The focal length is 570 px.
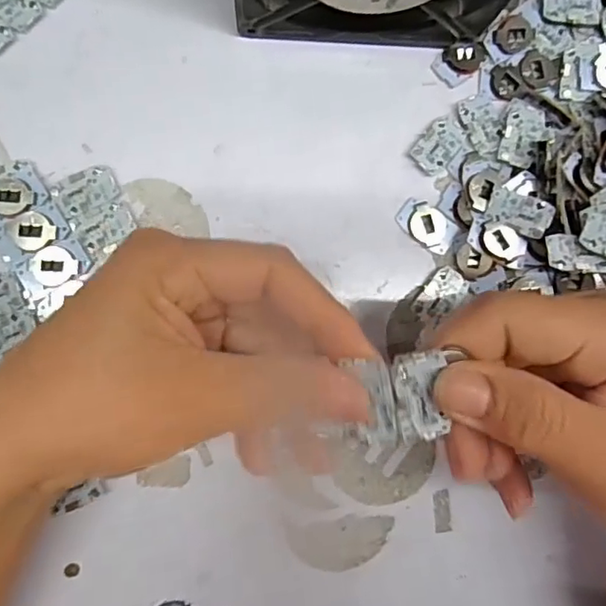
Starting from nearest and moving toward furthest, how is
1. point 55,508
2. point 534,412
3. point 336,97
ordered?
point 534,412
point 55,508
point 336,97

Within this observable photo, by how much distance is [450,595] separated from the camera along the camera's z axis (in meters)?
0.288

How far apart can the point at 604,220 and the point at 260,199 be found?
16.1 centimetres

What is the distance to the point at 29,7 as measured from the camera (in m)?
0.259

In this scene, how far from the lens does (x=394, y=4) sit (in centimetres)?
24.3

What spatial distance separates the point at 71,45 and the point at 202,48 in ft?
0.206

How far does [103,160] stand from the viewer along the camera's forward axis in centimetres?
26.6

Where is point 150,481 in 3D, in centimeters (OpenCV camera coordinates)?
(-7.0, 8.0, 26.6)

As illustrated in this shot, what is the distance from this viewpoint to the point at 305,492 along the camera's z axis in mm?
272

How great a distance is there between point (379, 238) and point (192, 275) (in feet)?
0.423

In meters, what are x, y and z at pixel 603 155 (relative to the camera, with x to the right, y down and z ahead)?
(0.145, -0.072, 0.273)

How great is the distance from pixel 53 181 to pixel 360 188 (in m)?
0.146

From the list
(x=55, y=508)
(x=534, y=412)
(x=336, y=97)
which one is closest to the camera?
(x=534, y=412)

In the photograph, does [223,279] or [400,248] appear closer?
[223,279]

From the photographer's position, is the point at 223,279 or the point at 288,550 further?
the point at 288,550

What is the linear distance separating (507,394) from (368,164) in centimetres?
14.8

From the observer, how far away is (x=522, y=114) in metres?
0.280

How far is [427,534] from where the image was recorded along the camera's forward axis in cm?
28.5

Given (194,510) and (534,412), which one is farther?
(194,510)

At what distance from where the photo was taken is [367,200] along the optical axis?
282mm

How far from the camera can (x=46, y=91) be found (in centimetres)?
26.3

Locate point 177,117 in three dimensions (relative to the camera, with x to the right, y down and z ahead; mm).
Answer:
(-62, -93, 275)
